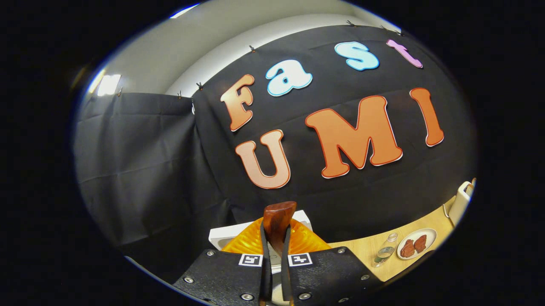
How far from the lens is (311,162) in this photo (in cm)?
56.1

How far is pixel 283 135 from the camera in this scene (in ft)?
1.966

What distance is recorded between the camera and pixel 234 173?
2.615 ft

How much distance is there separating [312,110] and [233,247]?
0.571 meters

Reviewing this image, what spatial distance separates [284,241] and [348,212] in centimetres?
56.7

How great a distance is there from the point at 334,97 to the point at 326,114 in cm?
9.9

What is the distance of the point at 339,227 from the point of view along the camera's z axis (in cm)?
53.4

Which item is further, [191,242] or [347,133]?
[191,242]

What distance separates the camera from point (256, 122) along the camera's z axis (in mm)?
660

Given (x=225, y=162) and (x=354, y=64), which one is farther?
(x=225, y=162)

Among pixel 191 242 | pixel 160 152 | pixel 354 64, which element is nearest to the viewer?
pixel 354 64

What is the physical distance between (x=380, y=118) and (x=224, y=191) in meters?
0.979

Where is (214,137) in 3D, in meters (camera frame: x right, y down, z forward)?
(-0.395, -0.146, 0.832)

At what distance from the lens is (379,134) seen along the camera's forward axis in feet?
1.363

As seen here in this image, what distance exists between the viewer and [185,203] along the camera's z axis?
24.93 inches

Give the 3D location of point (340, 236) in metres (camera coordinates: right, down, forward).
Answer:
(0.346, 0.475, 0.536)

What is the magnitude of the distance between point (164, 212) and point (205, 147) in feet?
1.859

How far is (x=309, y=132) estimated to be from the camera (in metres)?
0.546

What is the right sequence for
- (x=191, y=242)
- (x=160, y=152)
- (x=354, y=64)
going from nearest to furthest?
1. (x=354, y=64)
2. (x=191, y=242)
3. (x=160, y=152)

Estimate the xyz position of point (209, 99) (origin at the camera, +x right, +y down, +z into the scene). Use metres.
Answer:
(-0.468, -0.468, 0.823)

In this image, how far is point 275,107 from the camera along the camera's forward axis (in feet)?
1.977

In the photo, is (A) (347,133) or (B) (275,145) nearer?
(A) (347,133)

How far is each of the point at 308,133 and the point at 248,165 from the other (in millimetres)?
371
